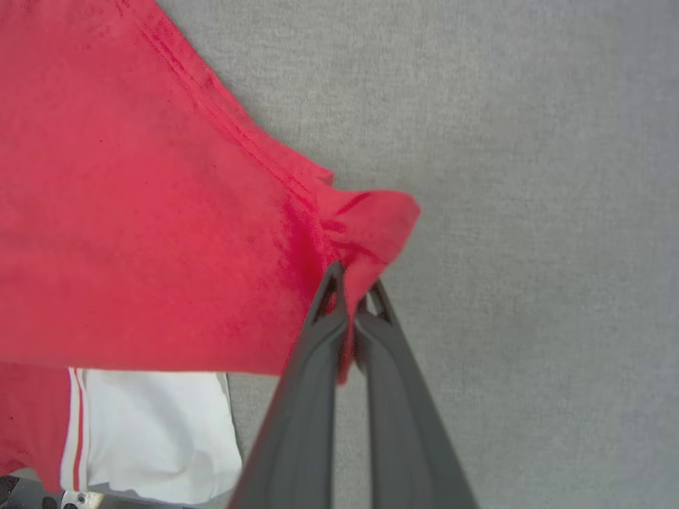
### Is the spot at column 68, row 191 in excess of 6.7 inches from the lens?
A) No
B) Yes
B)

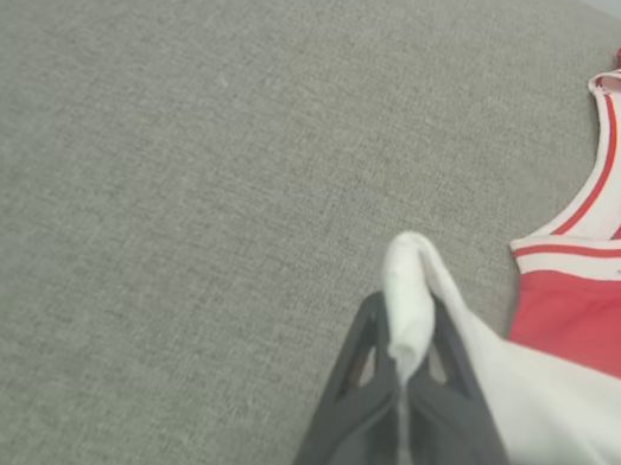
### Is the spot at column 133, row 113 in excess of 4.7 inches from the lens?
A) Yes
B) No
A)

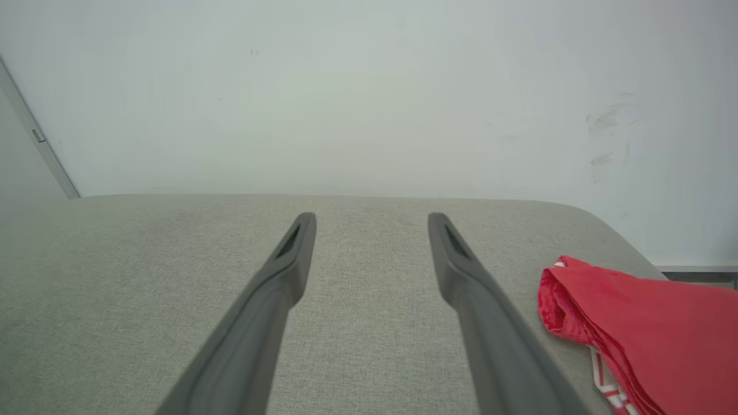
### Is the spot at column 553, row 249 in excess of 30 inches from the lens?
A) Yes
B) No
B)

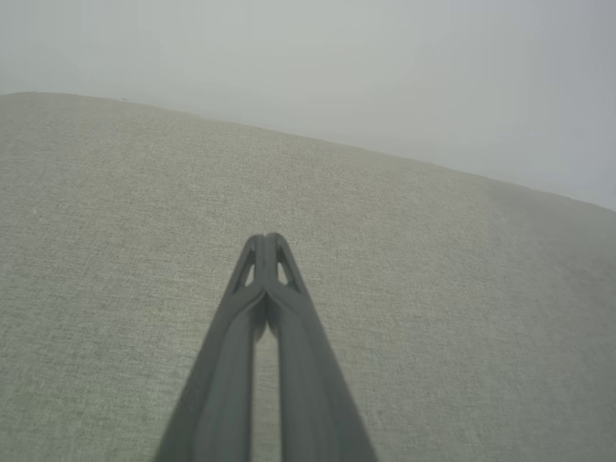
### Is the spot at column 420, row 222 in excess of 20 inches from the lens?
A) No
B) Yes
A)

